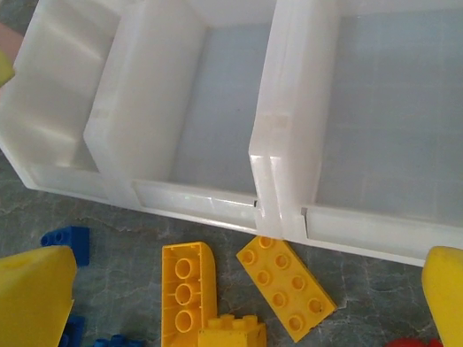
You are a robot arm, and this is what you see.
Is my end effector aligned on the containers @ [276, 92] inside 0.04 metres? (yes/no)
yes
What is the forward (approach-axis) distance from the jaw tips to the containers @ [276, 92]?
0.103 metres
